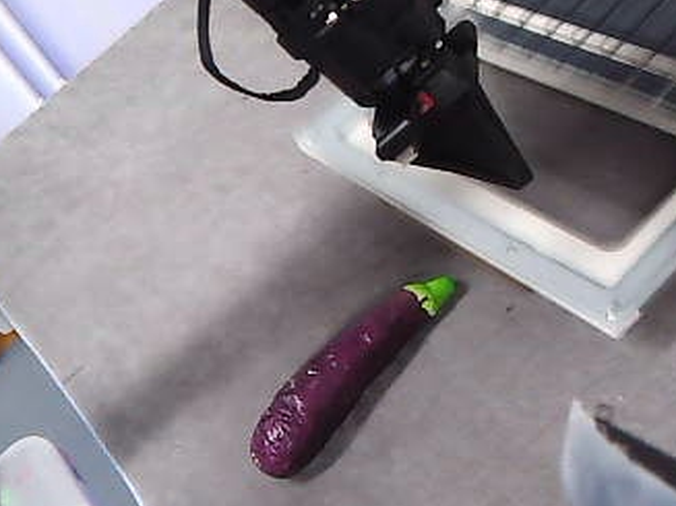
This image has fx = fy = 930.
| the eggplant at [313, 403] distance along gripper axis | 36.9 centimeters |
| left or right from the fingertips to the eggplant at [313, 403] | right |
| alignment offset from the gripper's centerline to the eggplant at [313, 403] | 3.4 centimeters right / 21.0 centimeters down |
